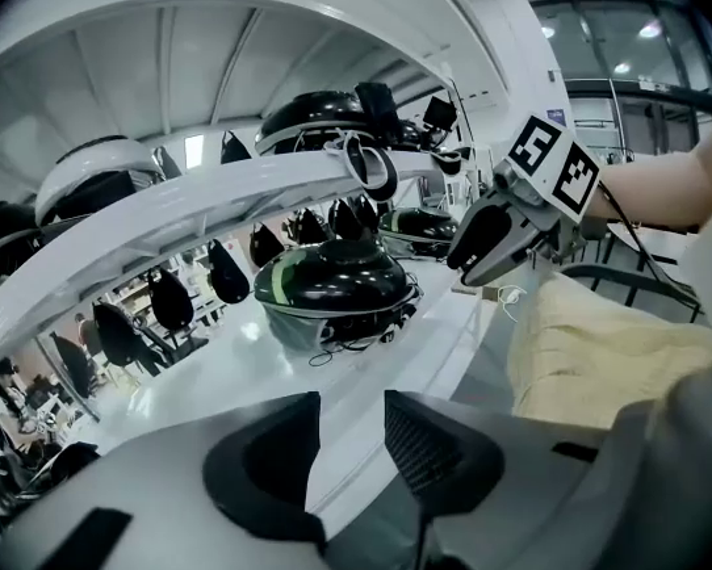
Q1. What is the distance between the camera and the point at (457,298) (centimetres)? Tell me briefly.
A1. From the viewpoint of this photo, the point at (457,298) is 123.7 centimetres away.

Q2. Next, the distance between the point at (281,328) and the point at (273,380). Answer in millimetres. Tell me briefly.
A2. Going straight from the point at (281,328) to the point at (273,380) covers 131 millimetres.

